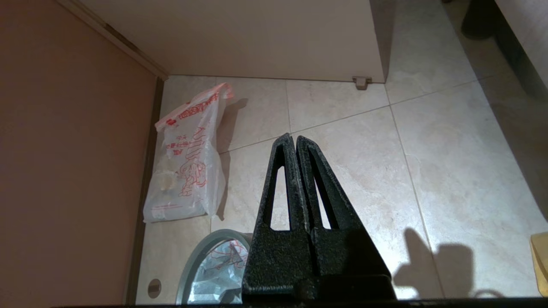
Tell me if the spot at pixel (299, 129) is nearer to the camera than 1.7 metres. Return a boolean.
True
Depth of the spot at pixel (485, 68) from the viewer in meters?
0.675 metres
I need the actual distance from the spot at pixel (485, 68) to the spot at pixel (347, 111), not the on-screen one. Answer in meters.
0.345 metres
Determine the distance from the spot at pixel (153, 151) to the spot at pixel (522, 187). Answer in meters.
1.181 metres
Estimate the distance between the camera and the spot at pixel (522, 187). Answer in meters.
0.564 metres
Am I right that the spot at pixel (114, 105) is closer to the camera than the spot at pixel (347, 111), or not? Return a boolean.
False
What depth would a depth sensor at the camera report for the spot at pixel (153, 151) in meters?
1.147 metres
Looking at this photo, what's the depth of the spot at pixel (393, 207) in meters?
0.662 metres
